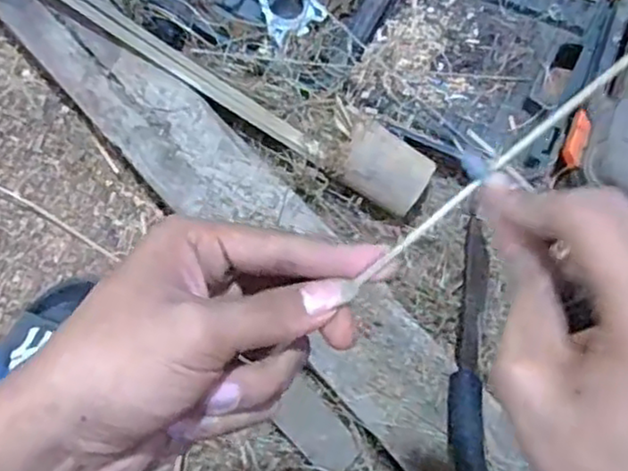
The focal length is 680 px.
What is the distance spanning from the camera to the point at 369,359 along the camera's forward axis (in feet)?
2.417

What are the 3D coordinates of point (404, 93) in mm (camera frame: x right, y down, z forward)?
(118, -186, 867)

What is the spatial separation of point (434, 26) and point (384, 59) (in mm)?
87

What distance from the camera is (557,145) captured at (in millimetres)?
804

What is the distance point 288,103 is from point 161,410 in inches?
25.79

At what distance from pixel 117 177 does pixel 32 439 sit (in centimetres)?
65.1

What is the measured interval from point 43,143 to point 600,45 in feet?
2.319

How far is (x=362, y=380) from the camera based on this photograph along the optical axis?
733 mm

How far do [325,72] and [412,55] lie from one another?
0.404ft

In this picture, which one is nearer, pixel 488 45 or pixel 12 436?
pixel 12 436

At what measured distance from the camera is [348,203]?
82.6cm

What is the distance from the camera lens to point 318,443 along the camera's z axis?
0.743 meters

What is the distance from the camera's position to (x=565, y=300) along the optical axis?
0.252 m

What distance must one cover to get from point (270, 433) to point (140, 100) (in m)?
0.412

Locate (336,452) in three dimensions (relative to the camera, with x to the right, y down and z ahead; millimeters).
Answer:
(24, 227, 744)

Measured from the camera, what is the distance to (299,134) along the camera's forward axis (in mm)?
824

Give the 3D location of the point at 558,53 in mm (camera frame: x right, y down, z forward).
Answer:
(312, -234, 844)

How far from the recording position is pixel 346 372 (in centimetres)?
73.6

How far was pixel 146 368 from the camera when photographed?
0.760 ft
